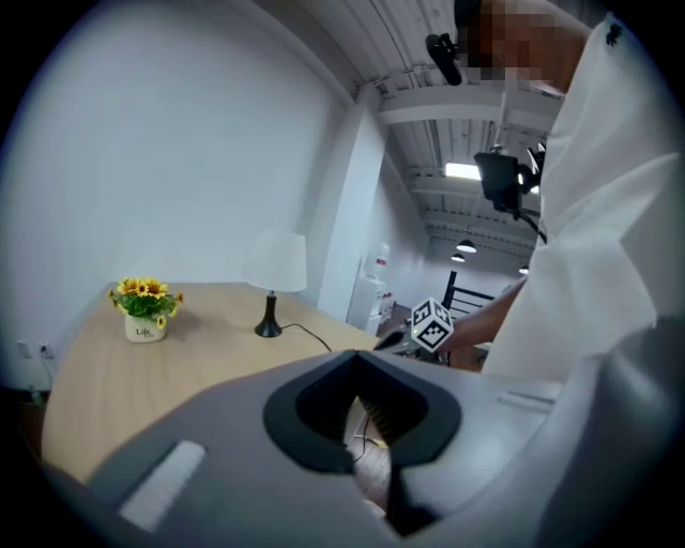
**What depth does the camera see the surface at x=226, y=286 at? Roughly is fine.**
3 feet.

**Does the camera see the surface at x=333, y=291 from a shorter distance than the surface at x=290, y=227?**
No.

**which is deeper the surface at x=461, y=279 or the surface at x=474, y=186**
The surface at x=461, y=279.

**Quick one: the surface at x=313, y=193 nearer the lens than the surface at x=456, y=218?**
Yes.

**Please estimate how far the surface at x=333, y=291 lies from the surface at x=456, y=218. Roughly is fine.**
14 feet.

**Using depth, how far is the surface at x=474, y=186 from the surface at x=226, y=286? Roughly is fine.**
12 feet.

